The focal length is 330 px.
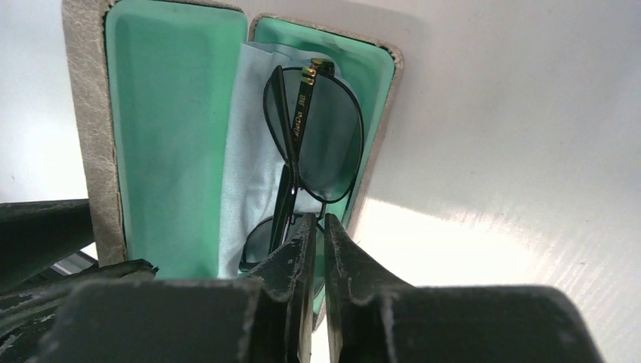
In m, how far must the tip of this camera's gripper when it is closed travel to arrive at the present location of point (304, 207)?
0.013

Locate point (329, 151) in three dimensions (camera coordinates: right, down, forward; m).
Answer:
(0.003, -0.014, 0.147)

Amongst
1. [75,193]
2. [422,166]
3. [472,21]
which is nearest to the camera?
[472,21]

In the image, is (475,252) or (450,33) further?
(475,252)

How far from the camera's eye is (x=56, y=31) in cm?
21.2

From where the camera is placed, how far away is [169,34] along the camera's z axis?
0.366ft

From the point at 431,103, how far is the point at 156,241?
13.3cm

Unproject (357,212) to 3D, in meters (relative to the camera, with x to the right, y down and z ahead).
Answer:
(0.017, 0.015, 0.166)

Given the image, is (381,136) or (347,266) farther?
(381,136)

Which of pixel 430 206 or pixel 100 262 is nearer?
pixel 100 262

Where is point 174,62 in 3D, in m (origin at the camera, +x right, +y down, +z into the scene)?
(-0.055, -0.044, 0.120)

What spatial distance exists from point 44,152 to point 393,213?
297mm

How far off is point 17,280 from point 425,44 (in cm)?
18.0

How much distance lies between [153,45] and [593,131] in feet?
0.509

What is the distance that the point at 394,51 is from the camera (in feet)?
0.423

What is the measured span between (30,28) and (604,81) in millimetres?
326

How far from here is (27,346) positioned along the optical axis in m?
0.103

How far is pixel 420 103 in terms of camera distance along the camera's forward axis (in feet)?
0.443

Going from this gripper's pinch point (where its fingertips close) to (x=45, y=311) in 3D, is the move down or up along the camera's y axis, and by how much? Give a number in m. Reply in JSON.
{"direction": "down", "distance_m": 0.022}

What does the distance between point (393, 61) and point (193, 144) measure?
0.303 feet

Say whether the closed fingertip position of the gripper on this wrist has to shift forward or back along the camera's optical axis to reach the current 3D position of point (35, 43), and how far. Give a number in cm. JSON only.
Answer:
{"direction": "forward", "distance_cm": 7.7}

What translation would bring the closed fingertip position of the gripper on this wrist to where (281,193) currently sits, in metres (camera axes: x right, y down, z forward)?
(-0.018, -0.012, 0.002)

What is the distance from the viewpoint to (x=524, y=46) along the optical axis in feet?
0.373

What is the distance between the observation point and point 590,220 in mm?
124

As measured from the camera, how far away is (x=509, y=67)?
0.387ft

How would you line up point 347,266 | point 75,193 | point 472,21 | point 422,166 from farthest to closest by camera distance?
1. point 75,193
2. point 422,166
3. point 472,21
4. point 347,266

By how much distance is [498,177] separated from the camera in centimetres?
13.3
